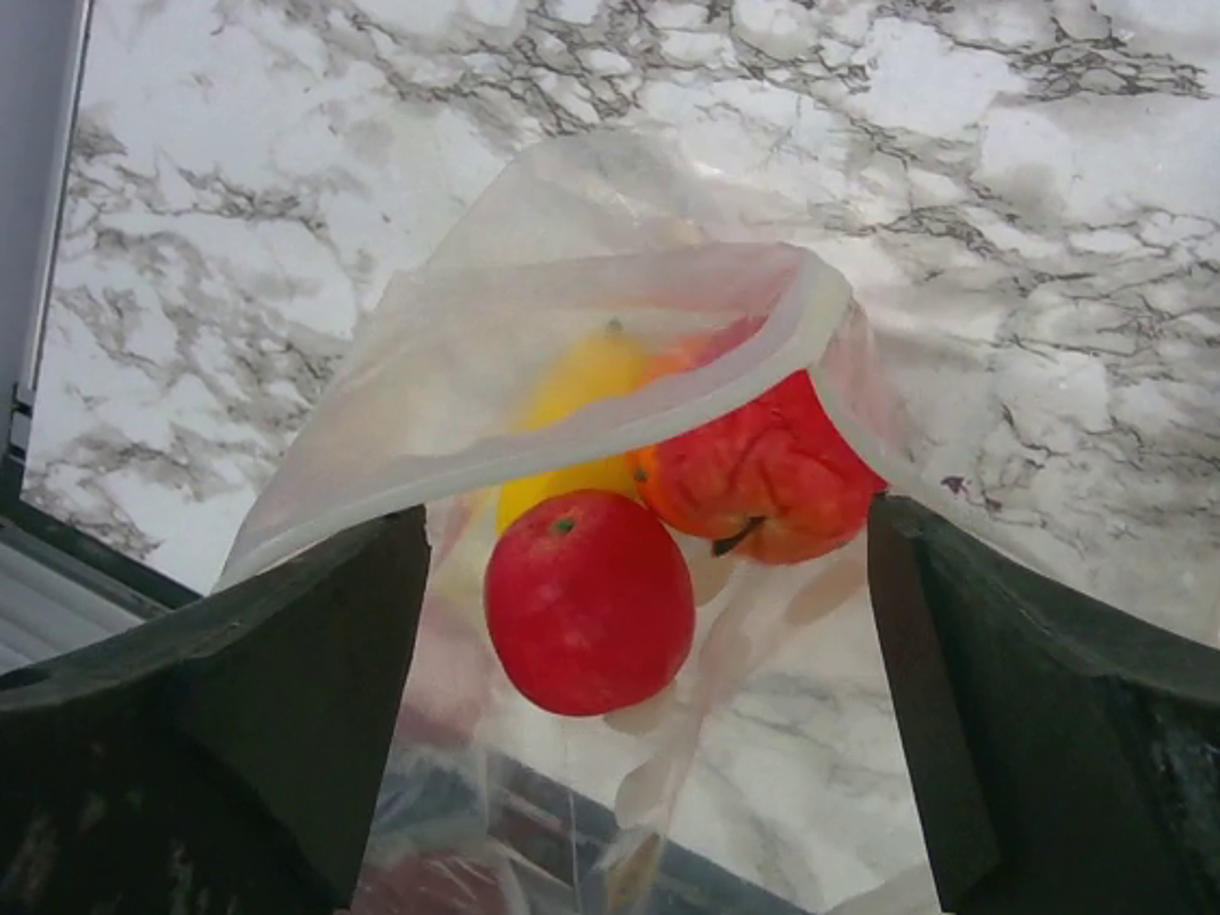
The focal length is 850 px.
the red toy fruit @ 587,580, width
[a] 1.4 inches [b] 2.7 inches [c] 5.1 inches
b
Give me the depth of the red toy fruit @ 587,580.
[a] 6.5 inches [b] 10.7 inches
b
